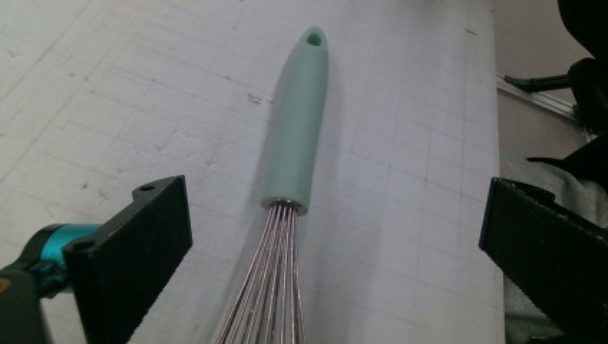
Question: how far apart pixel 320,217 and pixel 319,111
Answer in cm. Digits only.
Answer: 6

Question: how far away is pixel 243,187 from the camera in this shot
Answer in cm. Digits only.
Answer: 16

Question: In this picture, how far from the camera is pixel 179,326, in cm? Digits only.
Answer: 12

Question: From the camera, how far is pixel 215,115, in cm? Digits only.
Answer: 17

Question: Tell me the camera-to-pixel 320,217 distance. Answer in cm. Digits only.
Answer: 16

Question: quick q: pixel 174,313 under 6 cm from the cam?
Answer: No.

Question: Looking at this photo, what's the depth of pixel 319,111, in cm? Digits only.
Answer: 16

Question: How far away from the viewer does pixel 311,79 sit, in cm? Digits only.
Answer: 17

